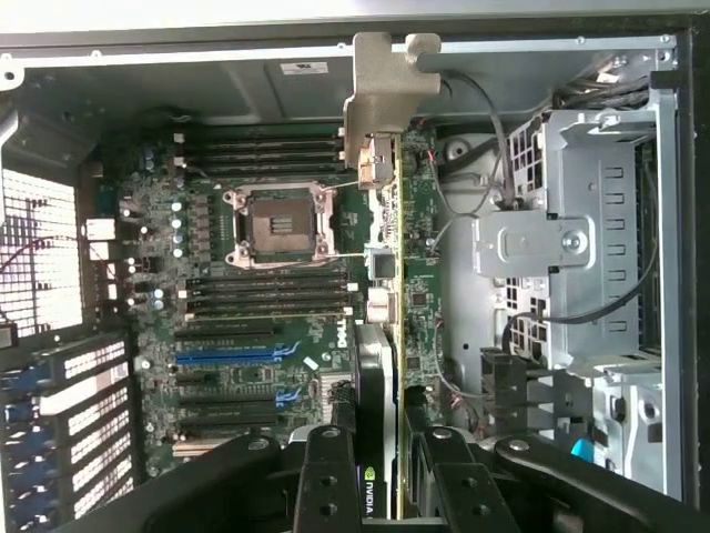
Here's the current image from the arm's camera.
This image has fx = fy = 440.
Any idea how wide the CPU socket at column 282, row 221 is?
Options: 5 cm | 3 cm | 9 cm
9 cm
